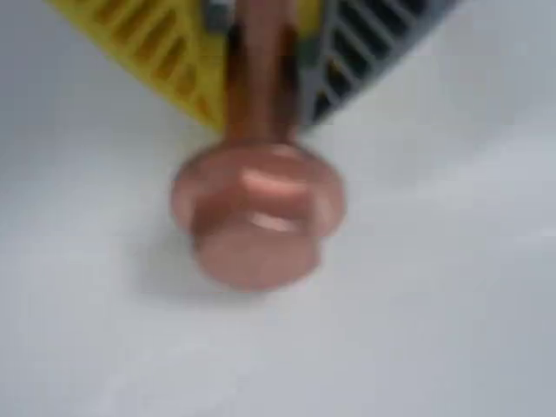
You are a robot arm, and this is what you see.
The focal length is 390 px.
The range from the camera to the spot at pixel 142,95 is 0.125 m.
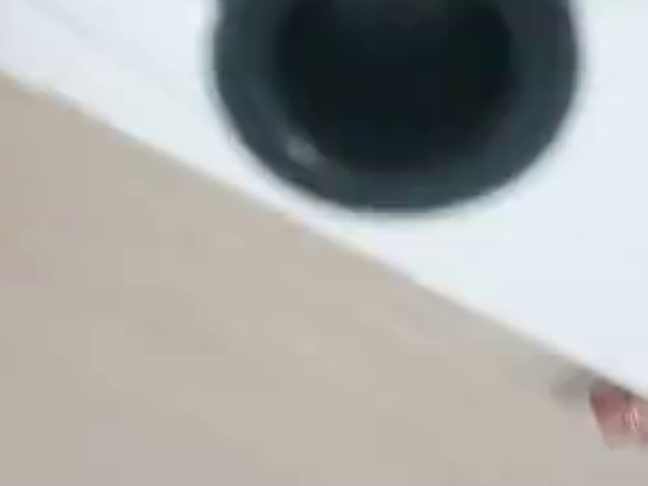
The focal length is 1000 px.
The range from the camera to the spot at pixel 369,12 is 0.126 m.
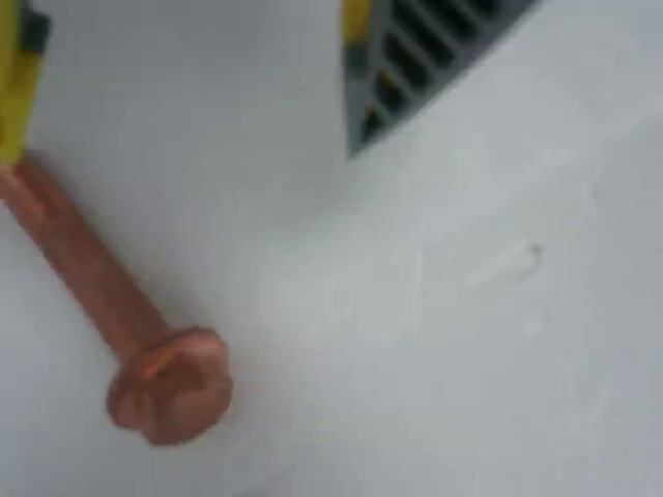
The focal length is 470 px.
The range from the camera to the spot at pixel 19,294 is 0.153 m.
